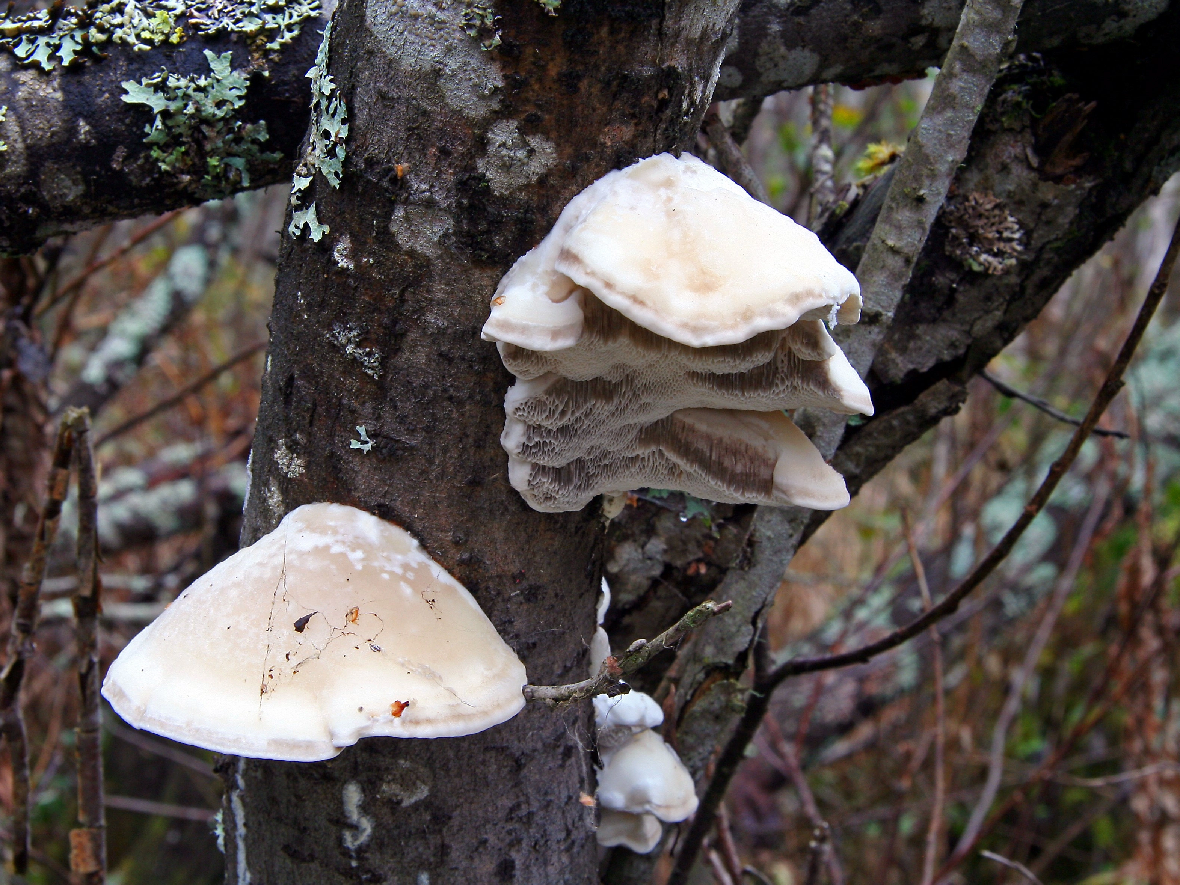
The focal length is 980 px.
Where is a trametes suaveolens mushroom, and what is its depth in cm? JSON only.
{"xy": [318, 647], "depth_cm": 25.0}
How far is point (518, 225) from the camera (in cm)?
24.1
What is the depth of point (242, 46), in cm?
30.6
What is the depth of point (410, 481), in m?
0.265
